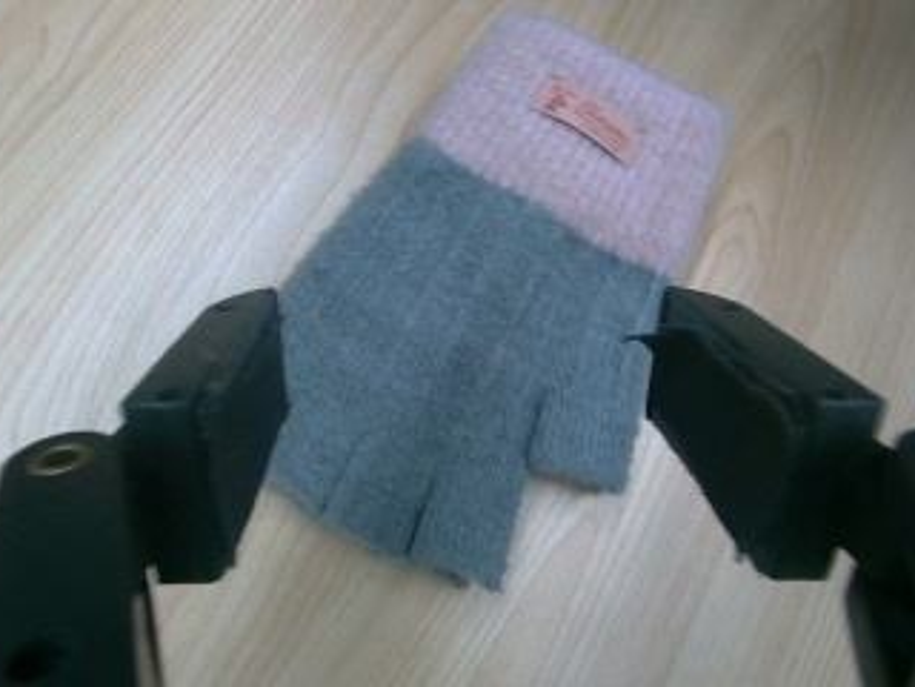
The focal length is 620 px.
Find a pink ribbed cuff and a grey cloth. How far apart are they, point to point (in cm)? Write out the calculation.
Pink ribbed cuff: pixel (630, 201), depth ≈ 17.3 cm
Grey cloth: pixel (464, 376), depth ≈ 18.0 cm
Offset across the image ≈ 6.7 cm
Depth offset = 18.0 - 17.3 = 0.7 cm
Total distance = √(offset across the image² + depth offset²) = √(6.7² + 0.7²) = 6.7 cm
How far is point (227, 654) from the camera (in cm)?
16.1
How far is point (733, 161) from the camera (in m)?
0.22
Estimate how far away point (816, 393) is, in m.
0.07
